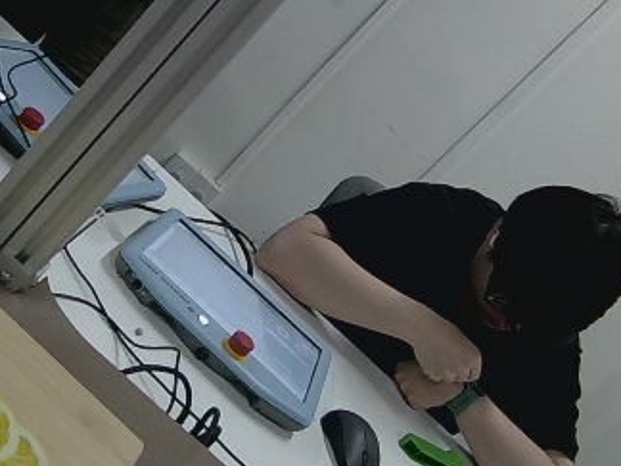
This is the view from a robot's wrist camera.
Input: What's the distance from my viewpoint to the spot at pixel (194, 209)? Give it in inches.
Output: Around 51.3 in.
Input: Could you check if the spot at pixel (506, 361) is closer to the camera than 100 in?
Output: Yes
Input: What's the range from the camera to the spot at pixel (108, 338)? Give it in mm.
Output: I'd say 891 mm.
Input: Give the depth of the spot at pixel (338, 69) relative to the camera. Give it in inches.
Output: 98.1 in, roughly.
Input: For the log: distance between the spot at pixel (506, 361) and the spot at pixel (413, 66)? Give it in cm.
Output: About 123.9 cm apart.
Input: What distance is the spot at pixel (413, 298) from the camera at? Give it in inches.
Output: Depth: 54.2 in.
